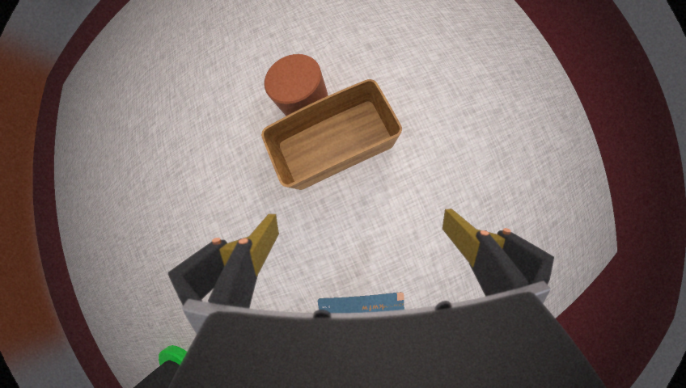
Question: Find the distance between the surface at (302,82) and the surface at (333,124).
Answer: About 57 millimeters

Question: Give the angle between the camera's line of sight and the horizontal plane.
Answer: About 86°

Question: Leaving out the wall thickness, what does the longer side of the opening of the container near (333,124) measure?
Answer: About 101 millimeters

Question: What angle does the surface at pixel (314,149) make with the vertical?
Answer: About 90°

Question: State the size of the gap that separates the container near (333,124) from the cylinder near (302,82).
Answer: About 4 millimeters

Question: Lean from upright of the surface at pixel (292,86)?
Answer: About 90°

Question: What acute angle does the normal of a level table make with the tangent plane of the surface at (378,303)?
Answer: About 90°

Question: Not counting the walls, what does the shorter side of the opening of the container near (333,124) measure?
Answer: About 51 millimeters

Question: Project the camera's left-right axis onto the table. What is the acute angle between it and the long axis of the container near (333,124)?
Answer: About 25°

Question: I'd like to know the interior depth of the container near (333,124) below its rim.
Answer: About 42 millimeters

